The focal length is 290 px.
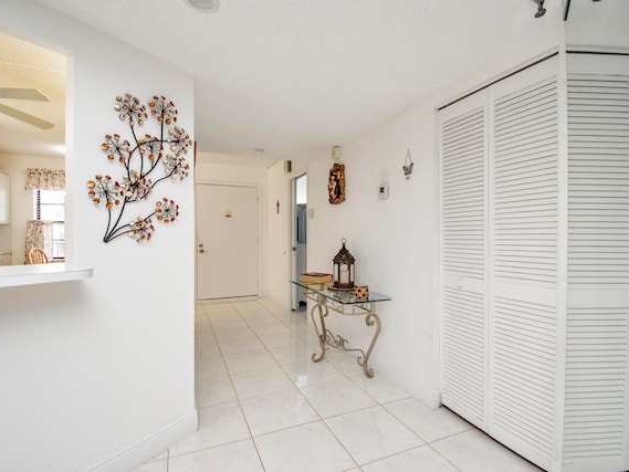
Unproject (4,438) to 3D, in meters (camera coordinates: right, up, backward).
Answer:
(-1.24, -0.81, -1.11)

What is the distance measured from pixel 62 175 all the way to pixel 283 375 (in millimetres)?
4881

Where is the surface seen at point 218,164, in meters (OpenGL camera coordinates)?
(-1.73, 1.29, -5.07)

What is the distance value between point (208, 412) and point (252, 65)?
2243 millimetres

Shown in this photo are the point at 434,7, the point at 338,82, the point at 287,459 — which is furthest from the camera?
the point at 338,82

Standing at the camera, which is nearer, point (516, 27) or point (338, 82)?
point (516, 27)

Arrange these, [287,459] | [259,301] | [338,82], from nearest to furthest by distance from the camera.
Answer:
1. [287,459]
2. [338,82]
3. [259,301]

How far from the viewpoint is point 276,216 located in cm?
504

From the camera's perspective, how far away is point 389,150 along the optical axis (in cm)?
246

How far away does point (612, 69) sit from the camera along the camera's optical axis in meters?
1.40

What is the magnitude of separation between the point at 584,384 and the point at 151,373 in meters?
2.19

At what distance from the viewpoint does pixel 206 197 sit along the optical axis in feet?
16.3

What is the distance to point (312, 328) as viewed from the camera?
3.72m

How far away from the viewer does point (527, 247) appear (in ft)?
4.97

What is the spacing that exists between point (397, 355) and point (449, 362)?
0.49m

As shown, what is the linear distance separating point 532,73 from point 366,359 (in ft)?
7.39

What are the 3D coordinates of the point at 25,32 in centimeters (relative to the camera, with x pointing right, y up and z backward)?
(-120, 84, -116)

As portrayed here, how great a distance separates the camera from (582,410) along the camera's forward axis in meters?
1.41

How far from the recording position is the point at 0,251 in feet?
13.5

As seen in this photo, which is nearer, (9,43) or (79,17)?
(79,17)

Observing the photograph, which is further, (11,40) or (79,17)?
(11,40)

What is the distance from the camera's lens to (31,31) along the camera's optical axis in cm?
116

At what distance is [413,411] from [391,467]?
0.57 m
